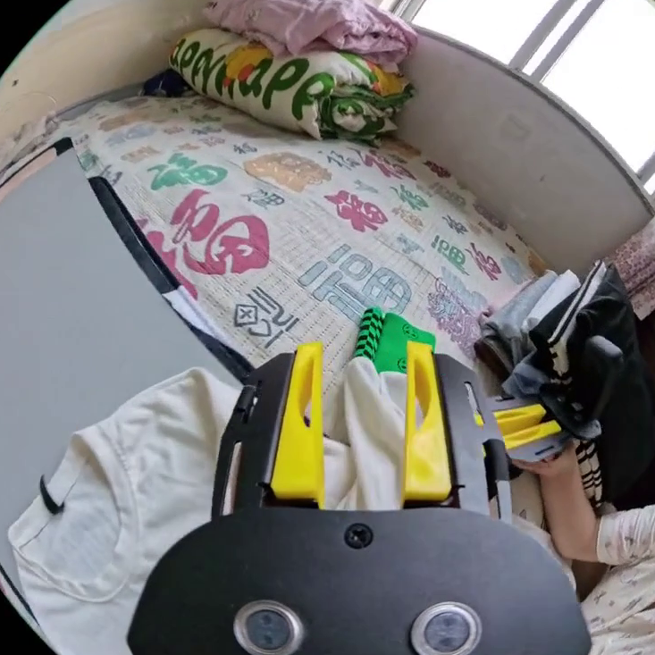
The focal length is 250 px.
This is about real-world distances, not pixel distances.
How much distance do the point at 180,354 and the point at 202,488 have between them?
0.182 metres

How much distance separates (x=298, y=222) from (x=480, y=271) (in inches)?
25.64

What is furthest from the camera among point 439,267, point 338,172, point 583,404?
point 338,172

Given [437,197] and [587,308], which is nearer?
[587,308]

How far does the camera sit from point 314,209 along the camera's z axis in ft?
2.175

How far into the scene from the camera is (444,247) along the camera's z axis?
789 millimetres

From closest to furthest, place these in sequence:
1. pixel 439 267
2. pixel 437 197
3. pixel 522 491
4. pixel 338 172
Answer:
pixel 522 491
pixel 439 267
pixel 338 172
pixel 437 197

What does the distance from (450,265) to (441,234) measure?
188mm

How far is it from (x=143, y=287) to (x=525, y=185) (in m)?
1.822

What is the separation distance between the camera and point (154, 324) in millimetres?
346

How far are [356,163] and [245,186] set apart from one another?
60.0 centimetres

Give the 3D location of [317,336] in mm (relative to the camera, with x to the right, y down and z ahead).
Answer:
(-17, 15, 431)

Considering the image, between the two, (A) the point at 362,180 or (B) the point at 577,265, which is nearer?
(A) the point at 362,180

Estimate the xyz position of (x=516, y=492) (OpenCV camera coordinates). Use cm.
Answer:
(40.3, 36.4, 36.9)

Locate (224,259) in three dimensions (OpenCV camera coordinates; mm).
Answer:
(-205, -133, 471)

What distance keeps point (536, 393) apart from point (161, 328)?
675mm

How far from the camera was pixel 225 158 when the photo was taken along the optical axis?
2.354 ft

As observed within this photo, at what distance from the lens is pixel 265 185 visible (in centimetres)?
67.6

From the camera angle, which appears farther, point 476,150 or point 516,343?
point 476,150

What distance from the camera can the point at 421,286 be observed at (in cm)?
61.4

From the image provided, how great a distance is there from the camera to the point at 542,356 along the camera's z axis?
38.4cm

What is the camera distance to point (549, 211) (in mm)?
1040

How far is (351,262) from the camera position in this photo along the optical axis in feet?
1.895
